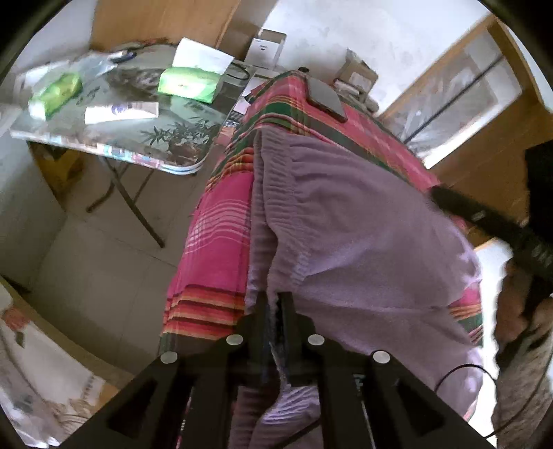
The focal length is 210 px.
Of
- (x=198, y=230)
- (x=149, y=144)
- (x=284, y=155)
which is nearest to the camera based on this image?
(x=198, y=230)

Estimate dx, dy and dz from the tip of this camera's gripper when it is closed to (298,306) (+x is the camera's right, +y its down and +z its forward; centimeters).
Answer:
(1.6, 0.7, 0.1)

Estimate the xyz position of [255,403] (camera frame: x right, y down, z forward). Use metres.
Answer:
(-0.011, 0.094, 0.097)

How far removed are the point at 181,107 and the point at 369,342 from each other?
1.572ft

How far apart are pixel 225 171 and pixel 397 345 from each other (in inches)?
8.51

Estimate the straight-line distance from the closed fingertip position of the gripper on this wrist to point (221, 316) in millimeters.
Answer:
35

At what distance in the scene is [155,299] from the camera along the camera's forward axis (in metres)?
0.687

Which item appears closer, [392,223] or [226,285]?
[226,285]

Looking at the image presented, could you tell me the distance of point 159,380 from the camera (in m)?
0.052

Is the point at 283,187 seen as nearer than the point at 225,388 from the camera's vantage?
No

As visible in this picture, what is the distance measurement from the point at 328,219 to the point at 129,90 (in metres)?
0.506

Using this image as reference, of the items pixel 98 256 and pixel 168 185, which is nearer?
pixel 98 256

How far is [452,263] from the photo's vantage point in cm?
29.3

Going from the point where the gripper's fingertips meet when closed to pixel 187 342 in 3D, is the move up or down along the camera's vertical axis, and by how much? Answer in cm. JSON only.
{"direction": "down", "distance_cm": 2.2}

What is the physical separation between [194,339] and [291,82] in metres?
0.403

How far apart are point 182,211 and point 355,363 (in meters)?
0.906

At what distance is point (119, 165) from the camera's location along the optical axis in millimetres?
552

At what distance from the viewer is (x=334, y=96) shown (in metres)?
0.341

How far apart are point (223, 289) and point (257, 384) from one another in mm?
65

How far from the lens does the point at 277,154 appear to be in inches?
6.70

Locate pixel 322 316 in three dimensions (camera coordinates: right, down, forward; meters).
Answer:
(0.032, 0.050, 0.134)

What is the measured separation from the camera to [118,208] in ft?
2.389

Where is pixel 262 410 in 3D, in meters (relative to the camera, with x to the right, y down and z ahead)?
(-0.007, 0.099, 0.096)

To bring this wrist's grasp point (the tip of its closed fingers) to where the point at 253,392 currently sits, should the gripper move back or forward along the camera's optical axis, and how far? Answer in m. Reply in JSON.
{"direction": "back", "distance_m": 0.031}

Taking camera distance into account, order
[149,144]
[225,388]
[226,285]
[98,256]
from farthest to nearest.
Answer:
[98,256] → [149,144] → [226,285] → [225,388]

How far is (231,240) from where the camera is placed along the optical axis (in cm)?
13.6

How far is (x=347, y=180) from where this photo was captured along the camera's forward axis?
0.665 feet
